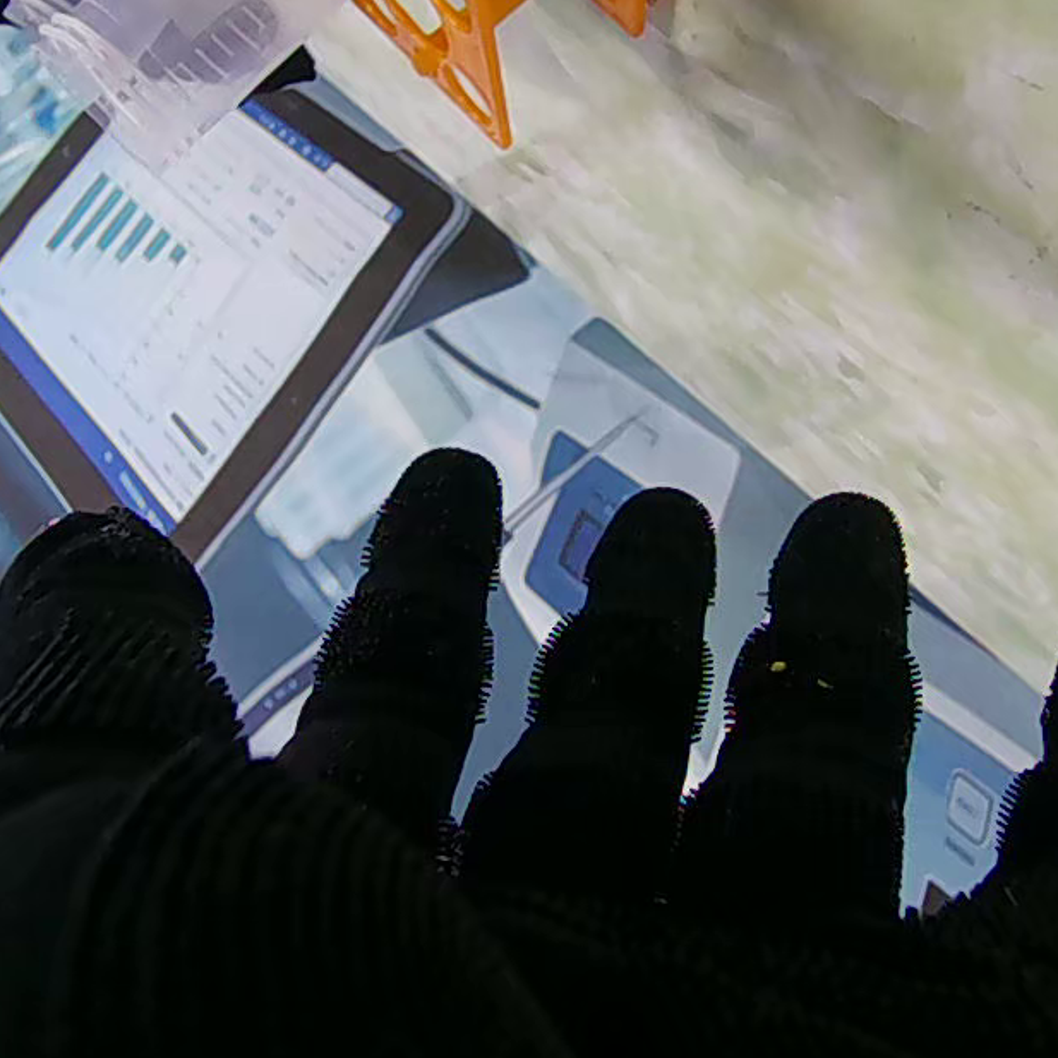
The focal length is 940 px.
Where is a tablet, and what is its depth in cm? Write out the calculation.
Position in the image: (163, 309)
Endpoints: (42, 470), (317, 104)
Size in pixels = √((317 - 42)² + (470 - 104)²) = 458 px
True size ≈ 38.3 cm
Distance from the camera = focal length · true size / size in pixels = 940 · 38.3 / 458 = 78.6 cm
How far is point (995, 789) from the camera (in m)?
0.522
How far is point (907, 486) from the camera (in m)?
0.341
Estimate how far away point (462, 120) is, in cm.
46.7
